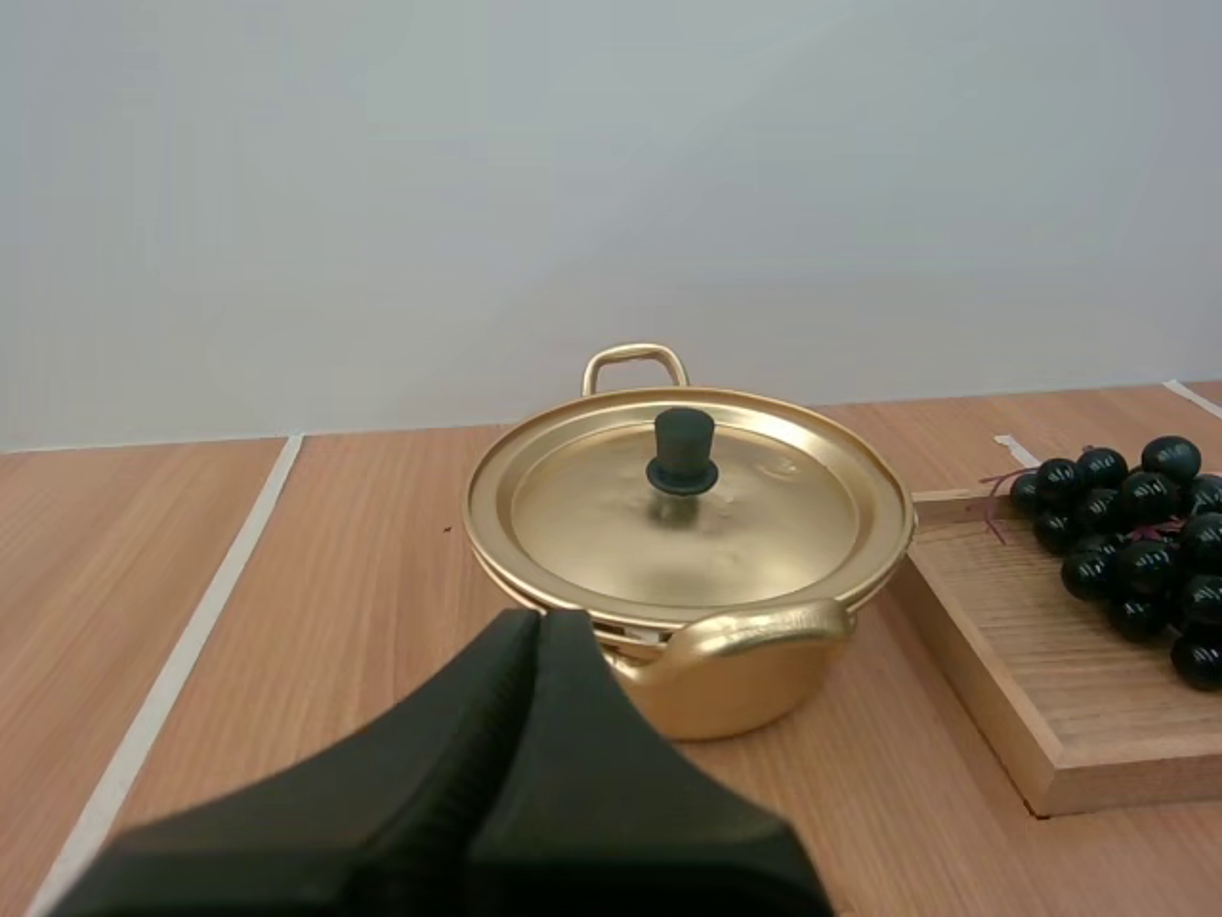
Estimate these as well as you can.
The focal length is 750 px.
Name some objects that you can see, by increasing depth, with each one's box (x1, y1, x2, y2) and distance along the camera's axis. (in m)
1. gold pot: [464, 344, 915, 739]; 0.256 m
2. wooden tray: [892, 491, 1222, 816]; 0.269 m
3. dark grape bunch: [1010, 436, 1222, 690]; 0.285 m

